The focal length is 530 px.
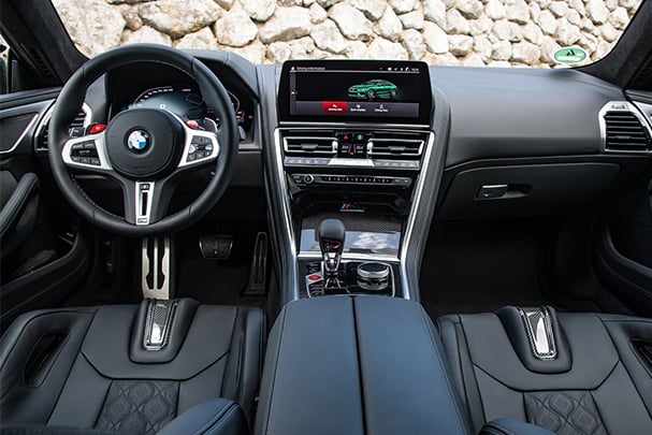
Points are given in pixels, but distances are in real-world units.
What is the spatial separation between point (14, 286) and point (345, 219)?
3.43 ft

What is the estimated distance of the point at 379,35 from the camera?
15.6ft

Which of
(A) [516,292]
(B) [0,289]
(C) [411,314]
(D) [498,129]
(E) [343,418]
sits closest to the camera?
(E) [343,418]

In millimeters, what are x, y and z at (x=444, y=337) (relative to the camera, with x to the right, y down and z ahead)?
(333, 339, 1481)

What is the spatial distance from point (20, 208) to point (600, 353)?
1.75m

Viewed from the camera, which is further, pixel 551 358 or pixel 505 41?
pixel 505 41

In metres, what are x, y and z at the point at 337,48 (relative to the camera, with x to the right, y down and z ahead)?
(0.10, -1.45, 4.52)

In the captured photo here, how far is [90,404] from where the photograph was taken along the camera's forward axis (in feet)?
4.23

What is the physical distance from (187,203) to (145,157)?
599 millimetres

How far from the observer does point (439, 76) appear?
1963 millimetres

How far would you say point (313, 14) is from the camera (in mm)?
4562

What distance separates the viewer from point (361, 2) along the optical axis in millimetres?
4805

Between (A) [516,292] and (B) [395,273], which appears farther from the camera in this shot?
(A) [516,292]

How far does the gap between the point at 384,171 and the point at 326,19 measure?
330 cm

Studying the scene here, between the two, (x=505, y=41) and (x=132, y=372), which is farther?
(x=505, y=41)

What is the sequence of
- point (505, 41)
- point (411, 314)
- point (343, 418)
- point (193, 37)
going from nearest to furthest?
point (343, 418), point (411, 314), point (193, 37), point (505, 41)

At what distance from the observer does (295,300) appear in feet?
4.46

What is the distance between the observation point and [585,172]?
6.37ft

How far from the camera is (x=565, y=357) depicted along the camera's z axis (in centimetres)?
146

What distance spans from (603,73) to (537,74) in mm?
260

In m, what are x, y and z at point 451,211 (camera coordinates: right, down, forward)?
(0.48, -0.02, 2.03)

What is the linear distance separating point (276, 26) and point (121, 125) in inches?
128

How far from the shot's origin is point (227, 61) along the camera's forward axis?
5.54 feet
